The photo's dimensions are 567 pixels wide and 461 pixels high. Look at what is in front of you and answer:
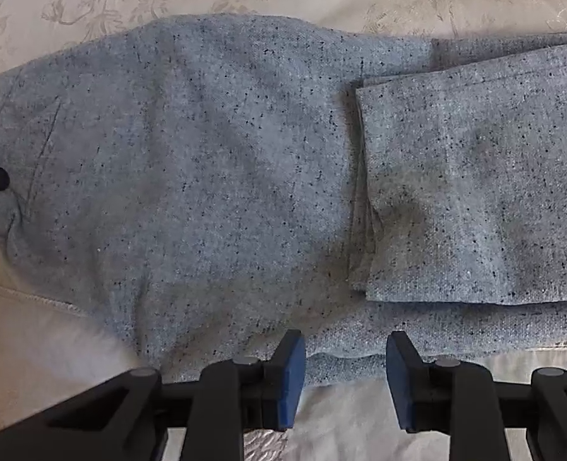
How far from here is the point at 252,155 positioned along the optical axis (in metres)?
0.28

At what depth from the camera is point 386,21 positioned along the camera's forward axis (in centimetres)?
30.2

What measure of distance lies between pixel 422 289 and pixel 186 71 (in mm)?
212

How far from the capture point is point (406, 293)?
0.22 meters

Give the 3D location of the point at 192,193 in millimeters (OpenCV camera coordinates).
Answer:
(-56, -22, 287)

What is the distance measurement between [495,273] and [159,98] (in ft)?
0.79

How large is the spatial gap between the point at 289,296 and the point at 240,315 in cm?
2.7

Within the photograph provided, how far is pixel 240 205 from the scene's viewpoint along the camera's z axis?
0.28 metres

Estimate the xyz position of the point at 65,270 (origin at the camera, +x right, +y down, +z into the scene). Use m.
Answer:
(-0.149, 0.026, 0.299)

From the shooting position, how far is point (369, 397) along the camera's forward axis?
0.710ft

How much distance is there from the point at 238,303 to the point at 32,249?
0.576 ft

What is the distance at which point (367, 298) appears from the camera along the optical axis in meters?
0.23

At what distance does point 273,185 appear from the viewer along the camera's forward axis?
275 millimetres

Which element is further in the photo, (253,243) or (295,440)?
(253,243)

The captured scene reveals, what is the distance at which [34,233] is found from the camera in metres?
0.31

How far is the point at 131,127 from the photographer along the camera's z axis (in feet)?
1.03

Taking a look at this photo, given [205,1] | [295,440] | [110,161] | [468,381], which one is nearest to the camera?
[468,381]

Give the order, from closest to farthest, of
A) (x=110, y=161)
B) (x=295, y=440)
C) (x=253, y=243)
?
(x=295, y=440), (x=253, y=243), (x=110, y=161)

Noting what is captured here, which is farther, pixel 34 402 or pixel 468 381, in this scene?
pixel 34 402

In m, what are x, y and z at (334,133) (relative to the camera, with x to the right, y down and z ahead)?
(0.030, -0.058, 0.278)

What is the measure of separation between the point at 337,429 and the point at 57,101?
0.991 feet

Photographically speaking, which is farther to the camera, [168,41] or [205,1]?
[205,1]

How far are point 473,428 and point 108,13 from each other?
477mm
